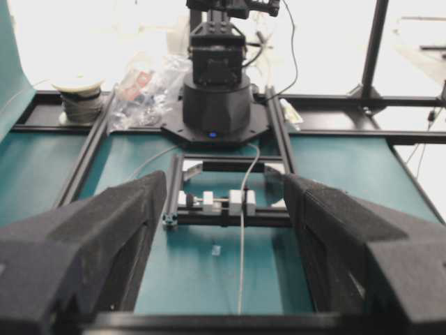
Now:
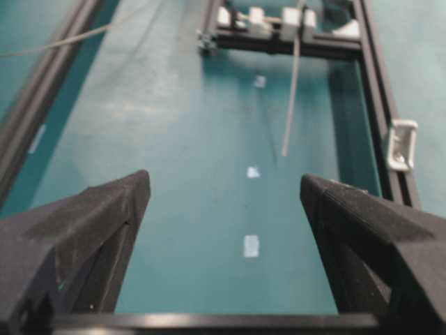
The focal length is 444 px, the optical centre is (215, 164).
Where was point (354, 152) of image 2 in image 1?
[297, 306]
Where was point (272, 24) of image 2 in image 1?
[222, 203]
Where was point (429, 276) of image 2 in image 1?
on the gripper
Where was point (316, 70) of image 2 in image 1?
[262, 237]
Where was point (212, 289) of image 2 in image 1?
out of view
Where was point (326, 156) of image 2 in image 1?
[274, 312]
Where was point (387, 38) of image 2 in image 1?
hidden
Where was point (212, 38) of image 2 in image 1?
[174, 217]
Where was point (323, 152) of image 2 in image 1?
[271, 308]
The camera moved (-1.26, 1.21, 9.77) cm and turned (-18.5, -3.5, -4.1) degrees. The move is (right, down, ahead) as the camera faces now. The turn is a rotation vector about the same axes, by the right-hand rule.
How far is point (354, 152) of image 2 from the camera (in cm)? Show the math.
Same point in image 1: (297, 306)
Lens distortion: small
With the camera's turn undone = (297, 306) rotated by (18.5, 3.5, 4.1) degrees = (316, 165)
Shift in x = 316 - 354 = -38 px
Pixels from centre = 316 - 215 = 101 px
Depth = (focal length * move right - pixels from centre * move ahead) / shift = (444 * (-1.26) - 101 * 9.77) / (-38) = (-559.44 - 986.77) / (-38) = -1546.21 / (-38) = 40.7 cm
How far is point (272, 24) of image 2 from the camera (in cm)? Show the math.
Same point in image 1: (222, 203)
Lens distortion: small
With the camera's turn undone = (222, 203) rotated by (18.5, 3.5, 4.1) degrees = (252, 59)
Shift in y = 59 - 24 = 35 px
Pixels from centre = 59 - 164 = -105 px
Depth = (focal length * move down - pixels from centre * move ahead) / shift = (444 * 1.21 - (-105) * 9.77) / 35 = (537.24 - (-1025.85)) / 35 = 1563.09 / 35 = 44.7 cm
